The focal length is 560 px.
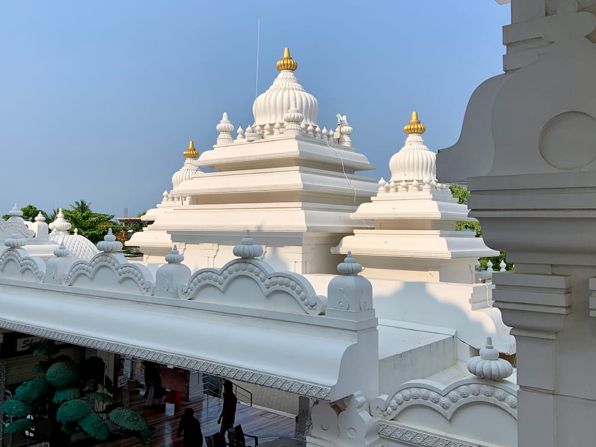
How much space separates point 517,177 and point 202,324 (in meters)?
4.61

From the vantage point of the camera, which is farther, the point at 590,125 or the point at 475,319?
the point at 475,319

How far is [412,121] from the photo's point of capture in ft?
33.0

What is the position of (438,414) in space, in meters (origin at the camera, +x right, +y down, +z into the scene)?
(1.25, 1.71, 5.16)

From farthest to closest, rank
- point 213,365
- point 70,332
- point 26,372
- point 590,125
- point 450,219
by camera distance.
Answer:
1. point 26,372
2. point 450,219
3. point 70,332
4. point 213,365
5. point 590,125

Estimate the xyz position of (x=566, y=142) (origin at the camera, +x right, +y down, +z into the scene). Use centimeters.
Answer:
(101, -31, 217)

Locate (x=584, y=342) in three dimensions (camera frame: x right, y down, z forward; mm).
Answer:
(1059, 441, 2158)

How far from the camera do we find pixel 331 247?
9673mm

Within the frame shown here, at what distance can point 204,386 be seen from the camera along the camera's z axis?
15.8 metres

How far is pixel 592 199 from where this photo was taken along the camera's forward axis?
2.06 metres

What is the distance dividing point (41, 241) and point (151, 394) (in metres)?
5.37

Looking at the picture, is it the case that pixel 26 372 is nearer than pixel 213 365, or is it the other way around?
pixel 213 365

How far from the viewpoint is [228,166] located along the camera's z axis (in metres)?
10.5

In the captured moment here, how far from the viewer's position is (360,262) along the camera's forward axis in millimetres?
9428

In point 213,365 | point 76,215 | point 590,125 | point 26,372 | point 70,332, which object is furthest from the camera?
point 76,215

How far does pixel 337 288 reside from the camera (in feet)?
17.6

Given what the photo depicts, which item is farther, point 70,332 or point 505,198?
point 70,332

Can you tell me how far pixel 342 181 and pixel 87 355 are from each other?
715 cm

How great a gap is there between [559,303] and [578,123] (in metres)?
0.68

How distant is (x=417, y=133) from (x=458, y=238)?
2248mm

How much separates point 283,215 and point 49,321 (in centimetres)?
383

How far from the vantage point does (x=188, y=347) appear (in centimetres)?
615

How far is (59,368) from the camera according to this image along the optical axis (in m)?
8.83
